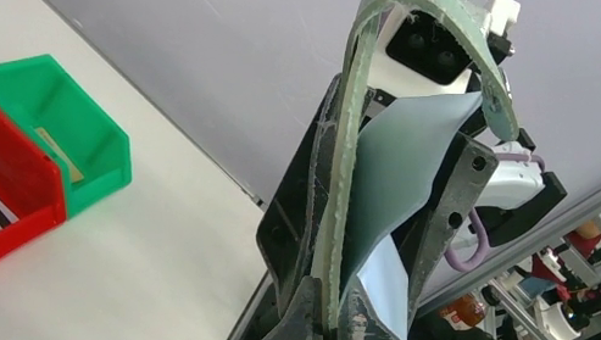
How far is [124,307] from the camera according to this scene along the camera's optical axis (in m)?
0.624

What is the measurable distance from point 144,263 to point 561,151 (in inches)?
25.75

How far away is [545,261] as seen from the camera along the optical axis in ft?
4.613

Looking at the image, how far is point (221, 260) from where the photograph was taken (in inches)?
30.90

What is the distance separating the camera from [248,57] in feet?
2.995

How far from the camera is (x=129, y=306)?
631mm

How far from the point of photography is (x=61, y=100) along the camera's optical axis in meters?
0.699

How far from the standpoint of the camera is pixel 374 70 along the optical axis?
0.920 feet

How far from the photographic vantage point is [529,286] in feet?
4.905

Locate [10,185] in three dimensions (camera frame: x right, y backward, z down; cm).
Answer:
(-32.3, -61.0, 1.9)

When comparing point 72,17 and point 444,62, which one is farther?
point 72,17

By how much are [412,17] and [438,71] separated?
0.033 m

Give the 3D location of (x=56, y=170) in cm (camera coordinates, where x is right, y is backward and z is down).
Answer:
(-25.9, -58.3, 0.1)

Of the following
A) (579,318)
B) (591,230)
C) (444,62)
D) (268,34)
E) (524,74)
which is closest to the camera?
(444,62)

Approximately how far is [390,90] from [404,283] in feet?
0.346

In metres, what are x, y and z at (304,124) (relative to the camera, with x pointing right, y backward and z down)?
(0.008, -0.934, -0.077)

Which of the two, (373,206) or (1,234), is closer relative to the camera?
(373,206)

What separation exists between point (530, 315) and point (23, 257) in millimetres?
1397

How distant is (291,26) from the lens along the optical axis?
870 millimetres

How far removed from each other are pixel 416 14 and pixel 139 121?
0.670 metres

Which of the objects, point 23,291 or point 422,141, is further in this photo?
point 23,291

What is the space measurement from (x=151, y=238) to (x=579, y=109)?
0.662 meters

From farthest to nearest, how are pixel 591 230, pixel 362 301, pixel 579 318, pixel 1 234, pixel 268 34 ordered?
1. pixel 579 318
2. pixel 591 230
3. pixel 268 34
4. pixel 1 234
5. pixel 362 301
